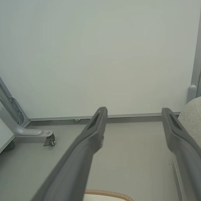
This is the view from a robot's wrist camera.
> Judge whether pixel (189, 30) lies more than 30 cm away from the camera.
Yes
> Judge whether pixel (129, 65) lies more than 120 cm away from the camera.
No
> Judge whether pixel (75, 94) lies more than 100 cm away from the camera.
No
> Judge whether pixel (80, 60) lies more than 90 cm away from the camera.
No
